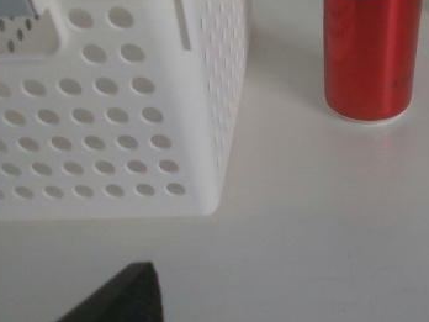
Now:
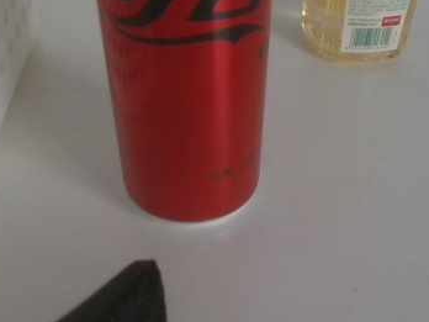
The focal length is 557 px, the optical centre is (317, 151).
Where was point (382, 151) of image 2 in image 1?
out of view
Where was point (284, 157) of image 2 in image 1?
[427, 85]
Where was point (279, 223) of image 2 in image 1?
[427, 123]
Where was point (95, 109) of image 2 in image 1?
[297, 58]
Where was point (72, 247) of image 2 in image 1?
[299, 133]
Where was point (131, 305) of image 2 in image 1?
on the gripper
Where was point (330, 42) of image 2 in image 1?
out of view
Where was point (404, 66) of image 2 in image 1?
out of view
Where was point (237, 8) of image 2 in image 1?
out of view
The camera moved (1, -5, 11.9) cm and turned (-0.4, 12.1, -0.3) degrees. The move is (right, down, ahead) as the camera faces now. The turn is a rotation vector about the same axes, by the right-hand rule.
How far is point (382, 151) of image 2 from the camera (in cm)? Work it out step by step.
Same point in image 1: out of view, so can't triangulate
Depth ≈ 28.3 cm
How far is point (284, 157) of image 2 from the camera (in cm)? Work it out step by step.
Same point in image 1: (427, 85)
Lens distortion: small
Without the rotation = (427, 85) rotated by (0.4, -12.1, 0.3) degrees = (308, 83)
Shift in y = 83 - 157 = -74 px
Pixels from centre = 83 - 151 = -68 px
Depth = (focal length × move down - pixels from centre × move ahead) / shift = (557 × (-5) - (-68) × 11.9) / (-74) = (-2785 - (-809.2)) / (-74) = -1975.8 / (-74) = 26.7 cm
